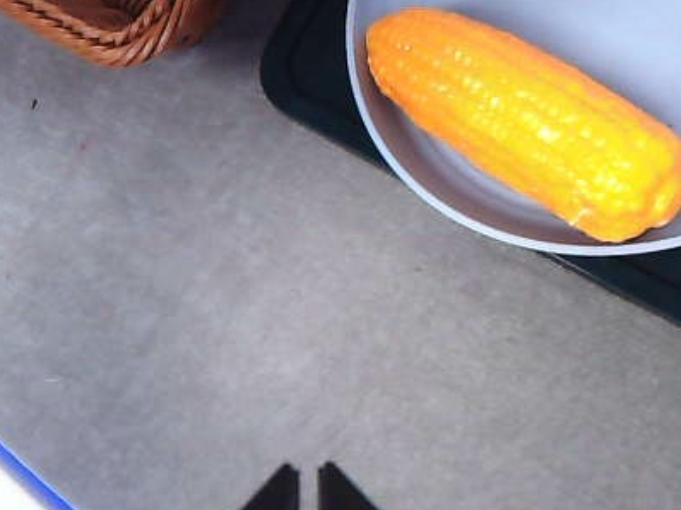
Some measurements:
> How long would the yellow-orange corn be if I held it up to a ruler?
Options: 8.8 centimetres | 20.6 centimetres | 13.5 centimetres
13.5 centimetres
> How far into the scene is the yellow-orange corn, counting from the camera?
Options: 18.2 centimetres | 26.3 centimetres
26.3 centimetres
